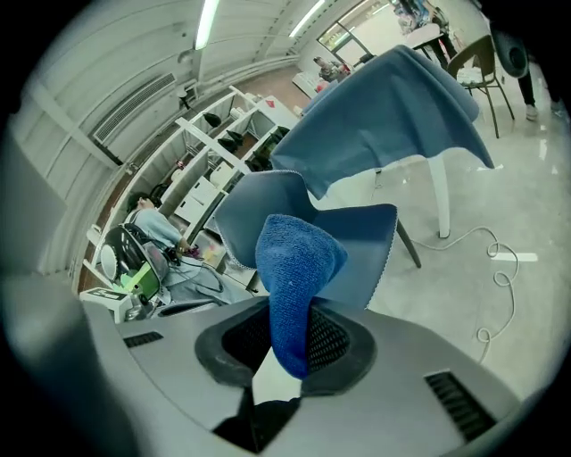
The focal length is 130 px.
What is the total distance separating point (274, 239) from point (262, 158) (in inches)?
68.56

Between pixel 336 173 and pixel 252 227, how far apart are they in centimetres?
42.8

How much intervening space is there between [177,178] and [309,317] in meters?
1.680

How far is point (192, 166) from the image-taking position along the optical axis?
121.6cm

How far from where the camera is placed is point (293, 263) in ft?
0.288

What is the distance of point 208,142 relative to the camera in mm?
1266

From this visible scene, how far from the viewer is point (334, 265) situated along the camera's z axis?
9.8cm

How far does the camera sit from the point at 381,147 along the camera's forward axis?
34.2cm

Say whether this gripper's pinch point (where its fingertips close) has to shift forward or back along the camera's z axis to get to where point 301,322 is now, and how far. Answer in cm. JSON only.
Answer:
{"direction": "back", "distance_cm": 2.7}

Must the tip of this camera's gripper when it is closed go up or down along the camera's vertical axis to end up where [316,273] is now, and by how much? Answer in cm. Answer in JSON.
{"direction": "up", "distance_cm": 2.3}

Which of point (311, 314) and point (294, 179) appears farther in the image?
point (294, 179)

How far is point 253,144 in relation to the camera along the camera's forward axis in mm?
2128

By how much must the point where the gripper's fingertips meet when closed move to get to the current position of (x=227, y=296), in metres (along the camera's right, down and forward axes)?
(-0.407, 0.404, 0.698)

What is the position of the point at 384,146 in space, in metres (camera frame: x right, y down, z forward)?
(0.303, -0.261, 0.334)

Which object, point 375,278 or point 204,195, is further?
point 204,195

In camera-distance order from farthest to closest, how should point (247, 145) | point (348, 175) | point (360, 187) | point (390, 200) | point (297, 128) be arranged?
1. point (247, 145)
2. point (360, 187)
3. point (390, 200)
4. point (348, 175)
5. point (297, 128)

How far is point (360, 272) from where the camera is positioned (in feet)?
1.099

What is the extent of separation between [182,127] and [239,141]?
0.720 metres

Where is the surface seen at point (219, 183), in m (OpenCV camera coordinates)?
(-0.777, -0.510, 1.365)

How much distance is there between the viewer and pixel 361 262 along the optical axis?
349 mm

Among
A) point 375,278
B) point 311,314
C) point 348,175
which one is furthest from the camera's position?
point 348,175

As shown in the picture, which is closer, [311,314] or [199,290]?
[311,314]

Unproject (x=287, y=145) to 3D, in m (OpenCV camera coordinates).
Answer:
(-0.003, -0.326, 0.472)

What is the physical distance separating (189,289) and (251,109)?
242.9 cm

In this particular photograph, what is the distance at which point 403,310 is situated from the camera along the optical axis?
0.442 metres

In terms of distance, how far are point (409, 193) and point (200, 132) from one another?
2114 mm

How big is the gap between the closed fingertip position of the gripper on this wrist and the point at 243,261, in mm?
399
